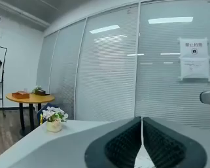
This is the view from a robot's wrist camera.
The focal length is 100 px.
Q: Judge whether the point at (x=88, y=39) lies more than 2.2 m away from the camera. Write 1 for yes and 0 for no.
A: 0
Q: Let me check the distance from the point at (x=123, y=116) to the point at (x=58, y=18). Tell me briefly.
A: Around 3.31 m, point to point.
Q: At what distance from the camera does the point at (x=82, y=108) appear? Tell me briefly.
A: It's roughly 1.84 m from the lens.
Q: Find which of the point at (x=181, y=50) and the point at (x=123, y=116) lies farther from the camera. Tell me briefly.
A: It would be the point at (x=123, y=116).
